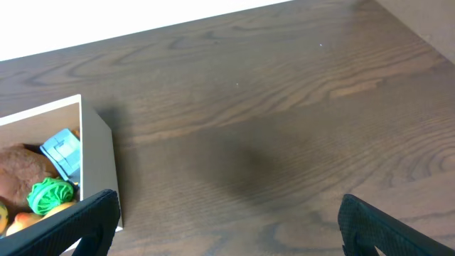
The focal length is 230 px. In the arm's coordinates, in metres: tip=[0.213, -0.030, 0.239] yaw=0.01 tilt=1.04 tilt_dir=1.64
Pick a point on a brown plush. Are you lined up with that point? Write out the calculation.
Brown plush: pixel (25, 166)
Spot straight below the gripper: below the picture
Offset right in the picture ≈ -0.292 m
Offset up in the picture ≈ 0.107 m
Picture right, in the arm's axes = (cos(yaw), sin(yaw)) = (cos(0.01), sin(0.01)) = (1.000, 0.010)
Picture up, in the arm's axes = (-sin(yaw), cos(yaw)) = (-0.010, 1.000)
Move = offset right × picture right + offset up × picture up = -0.292 × (1.000, 0.010) + 0.107 × (-0.010, 1.000) = (-0.293, 0.104) m
New position = tip + move = (0.213, -0.030) + (-0.293, 0.104) = (-0.080, 0.074) m
Distance to move = √((-0.293)² + 0.104²) = 0.311 m
Lined up (within 0.02 m)? 0.311 ≥ 0.02, so no
